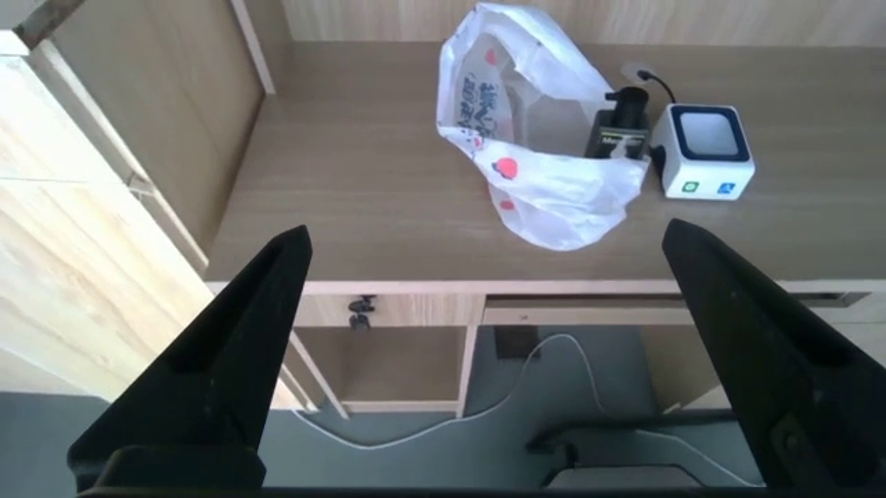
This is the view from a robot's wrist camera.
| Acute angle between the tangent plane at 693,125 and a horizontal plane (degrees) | 9 |
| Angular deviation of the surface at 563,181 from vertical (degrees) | 29 |
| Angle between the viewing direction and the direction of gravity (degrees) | 35 |
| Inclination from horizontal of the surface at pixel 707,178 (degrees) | 79 |
